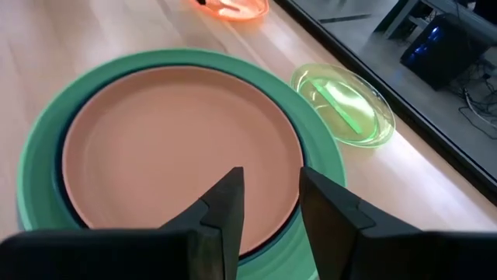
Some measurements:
The straight-line distance between the gripper tips and the light green plate at (314, 140) is 16 cm.
